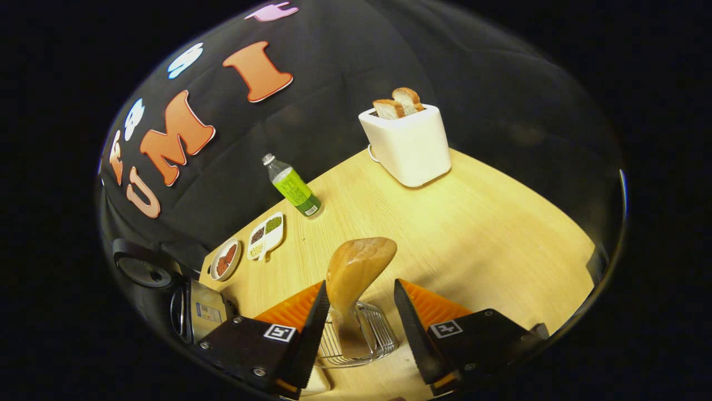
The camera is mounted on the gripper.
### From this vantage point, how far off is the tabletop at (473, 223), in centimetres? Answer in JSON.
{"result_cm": 23.1}

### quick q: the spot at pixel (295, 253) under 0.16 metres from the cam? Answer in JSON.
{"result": false}

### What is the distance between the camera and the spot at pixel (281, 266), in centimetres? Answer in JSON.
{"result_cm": 36.2}

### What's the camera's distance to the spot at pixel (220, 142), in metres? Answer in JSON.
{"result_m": 0.434}

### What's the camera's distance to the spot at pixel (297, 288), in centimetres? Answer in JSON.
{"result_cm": 29.6}

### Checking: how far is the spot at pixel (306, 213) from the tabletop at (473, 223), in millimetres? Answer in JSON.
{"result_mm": 356}

